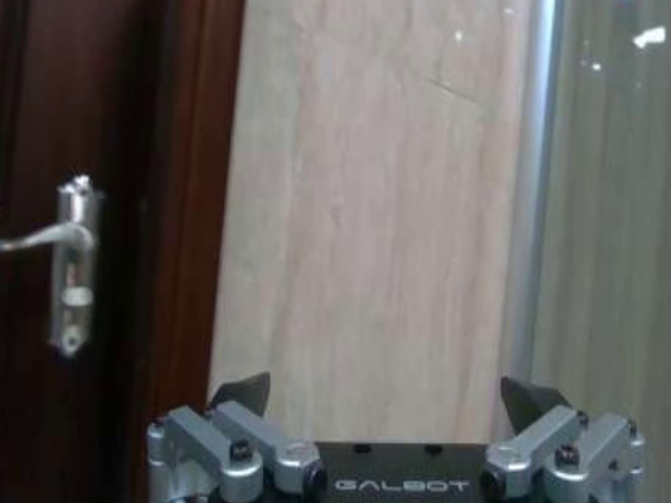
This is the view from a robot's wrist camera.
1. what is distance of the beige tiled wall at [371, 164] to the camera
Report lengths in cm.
Close to 64.7 centimeters.
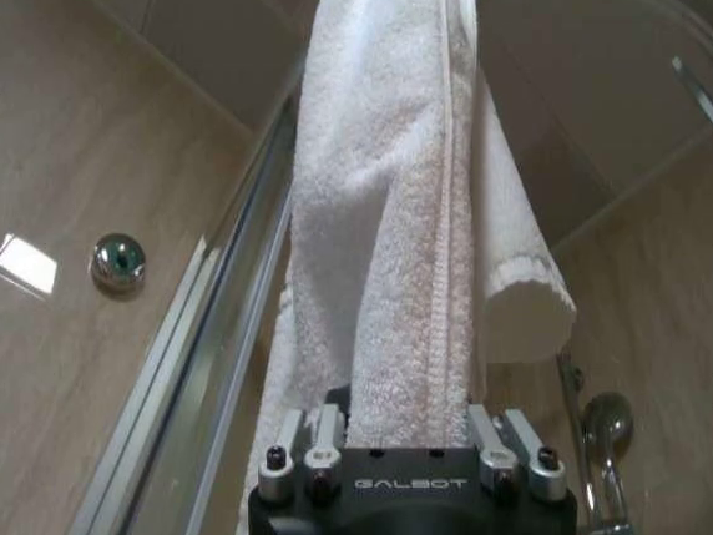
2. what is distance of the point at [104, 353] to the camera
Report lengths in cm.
Close to 74.7 centimeters.
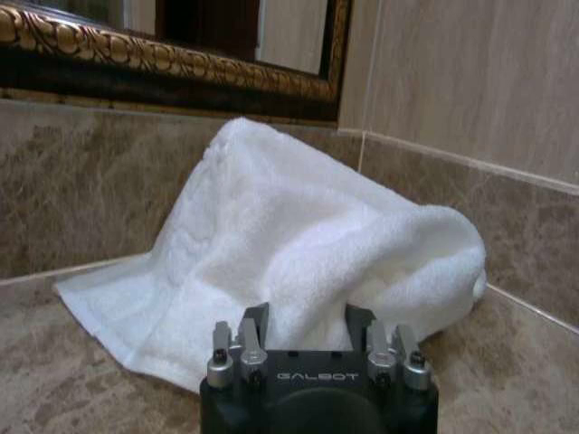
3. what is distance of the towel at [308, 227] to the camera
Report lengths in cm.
Close to 22.1 centimeters.
